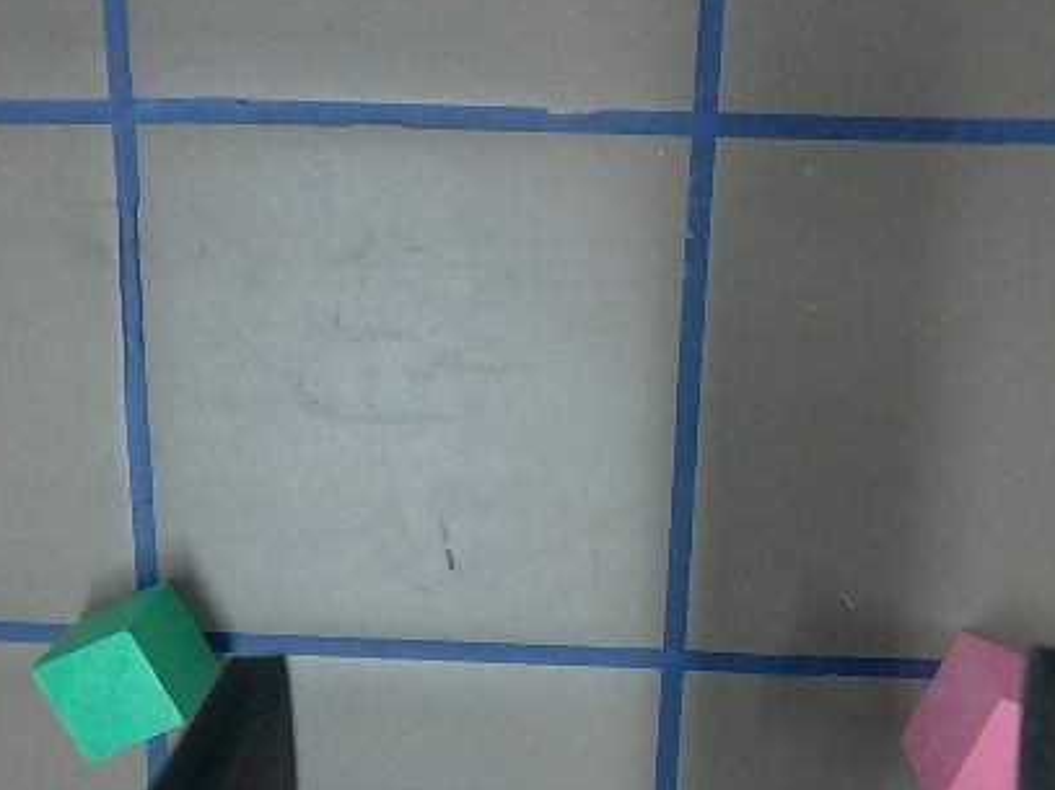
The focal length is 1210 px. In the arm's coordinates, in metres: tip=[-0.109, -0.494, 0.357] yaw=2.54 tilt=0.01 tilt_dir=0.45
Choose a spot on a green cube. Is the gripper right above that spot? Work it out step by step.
Green cube: at (128, 674)
Where the gripper would land: (621, 286)
Gap right in the image ≈ -0.208 m
Gap up in the image ≈ -0.155 m
Image right, in the arm's axes = (cos(yaw), sin(yaw)) = (cos(2.54), sin(2.54)) = (-0.824, 0.566)
Image up, in the arm's axes = (-sin(yaw), cos(yaw)) = (-0.566, -0.824)
Move = gap right × image right + gap up × image up = -0.208 × (-0.824, 0.566) + (-0.155) × (-0.566, -0.824) = (0.259, 0.010) m
New position = tip + move = (-0.109, -0.494) + (0.259, 0.010) = (0.150, -0.484) m
Distance to move = √(0.259² + 0.010²) = 0.259 m
Lined up (within 0.02 m)? 0.259 ≥ 0.02, so no
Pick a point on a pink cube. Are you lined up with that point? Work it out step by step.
Pink cube: at (965, 726)
Where the gripper would land: (621, 286)
Gap right in the image ≈ 0.139 m
Gap up in the image ≈ -0.178 m
Image right, in the arm's axes = (cos(yaw), sin(yaw)) = (cos(2.54), sin(2.54)) = (-0.824, 0.566)
Image up, in the arm's axes = (-sin(yaw), cos(yaw)) = (-0.566, -0.824)
Move = gap right × image right + gap up × image up = 0.139 × (-0.824, 0.566) + (-0.178) × (-0.566, -0.824) = (-0.014, 0.225) m
New position = tip + move = (-0.109, -0.494) + (-0.014, 0.225) = (-0.123, -0.269) m
Distance to move = √((-0.014)² + 0.225²) = 0.225 m
Lined up (within 0.02 m)? 0.225 ≥ 0.02, so no
